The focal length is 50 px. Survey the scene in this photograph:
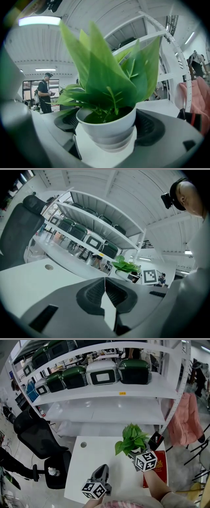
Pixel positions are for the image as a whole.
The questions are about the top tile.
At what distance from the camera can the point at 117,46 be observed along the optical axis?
94.3 cm
